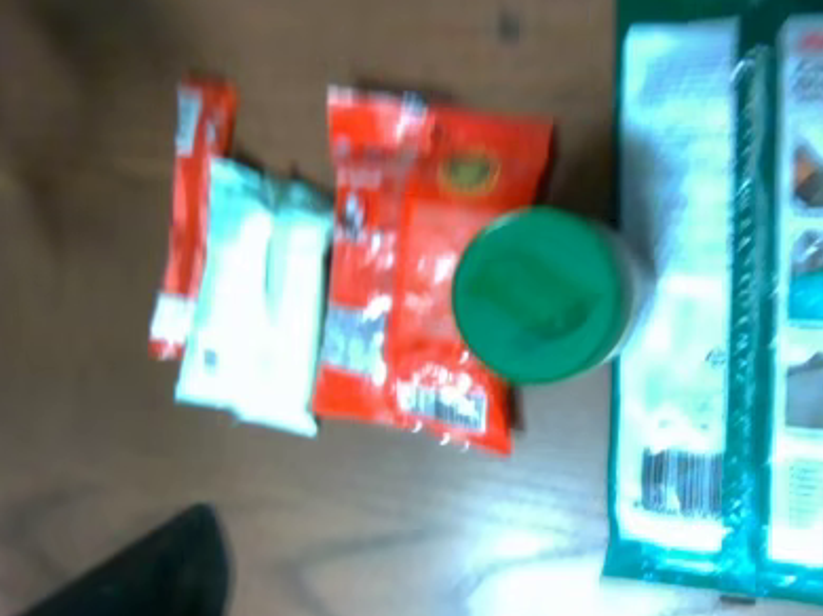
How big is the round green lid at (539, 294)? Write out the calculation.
Real span ≈ 6.5 cm
Opposite edges: (458, 327), (619, 263)
Span in the image = √((619 − 458)² + (327 − 263)²) = 173 px
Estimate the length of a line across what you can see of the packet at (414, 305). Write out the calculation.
Real span ≈ 16.1 cm
Opposite edges: (398, 428), (442, 106)
Span in the image = √((442 − 398)² + (428 − 106)²) = 325 px
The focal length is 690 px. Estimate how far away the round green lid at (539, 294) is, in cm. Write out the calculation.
Distance = focal length × real span ÷ span in the image = 690 × 6.5 ÷ 173 = 25.9 cm
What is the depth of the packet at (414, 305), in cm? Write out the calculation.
Distance = focal length × real span ÷ span in the image = 690 × 16.1 ÷ 325 = 34.2 cm
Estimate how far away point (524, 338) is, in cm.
25.3
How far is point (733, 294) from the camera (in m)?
0.303
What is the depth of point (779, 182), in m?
0.296
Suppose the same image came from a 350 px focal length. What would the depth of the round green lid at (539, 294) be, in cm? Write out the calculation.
Distance = focal length × real span ÷ span in the image = 350 × 6.5 ÷ 173 = 13.2 cm
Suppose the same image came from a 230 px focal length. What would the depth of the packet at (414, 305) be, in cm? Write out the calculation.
Distance = focal length × real span ÷ span in the image = 230 × 16.1 ÷ 325 = 11.4 cm
